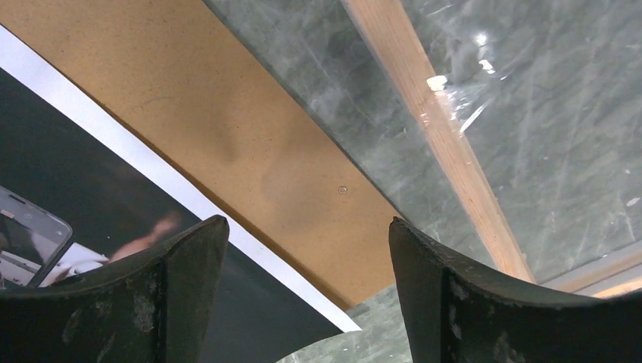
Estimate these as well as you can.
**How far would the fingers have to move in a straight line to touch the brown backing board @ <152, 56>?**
Roughly 9.9 centimetres.

